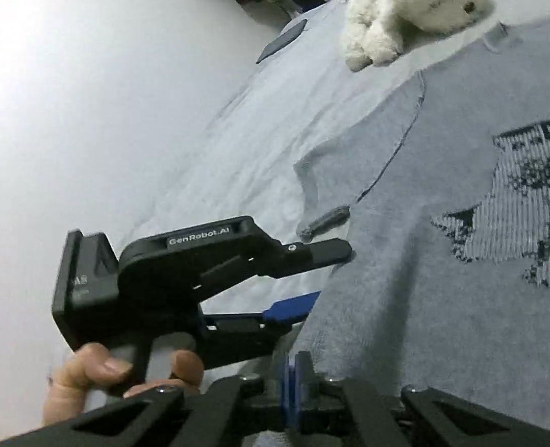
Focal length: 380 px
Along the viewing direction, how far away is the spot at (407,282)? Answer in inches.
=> Approximately 8.9 inches.
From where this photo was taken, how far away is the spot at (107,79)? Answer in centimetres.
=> Approximately 163.6 centimetres.
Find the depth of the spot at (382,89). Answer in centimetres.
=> Approximately 45.5 centimetres.
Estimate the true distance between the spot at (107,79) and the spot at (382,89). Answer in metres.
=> Approximately 1.612 metres.
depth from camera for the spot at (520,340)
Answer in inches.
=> Approximately 5.8 inches.
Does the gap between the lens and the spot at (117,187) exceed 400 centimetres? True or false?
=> False.
